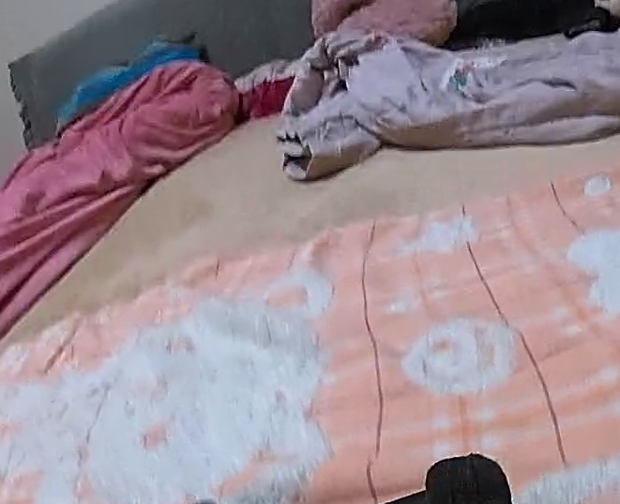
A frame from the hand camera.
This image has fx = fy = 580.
Work out how far the point at x=403, y=423 is from the camera's viewpoint.
Answer: Approximately 25.9 centimeters.
Could you tell me how far apart the point at x=403, y=423 and the point at x=526, y=442 really are?
Answer: Approximately 6.3 centimeters.
What's the distance from my viewpoint to the point at x=200, y=110?
Answer: Approximately 149.9 centimeters.
Work out how far the point at x=183, y=148 is from the point at x=401, y=160.
Answer: Approximately 86.3 centimeters.
Please compare the point at x=269, y=99 and the point at x=526, y=442 and say which is nearer to the camera.
Answer: The point at x=526, y=442.
How far back from the lens is the point at x=534, y=450?
Answer: Approximately 20.9 centimeters.
The point at x=401, y=160 — depth?
Answer: Approximately 68.8 centimeters.
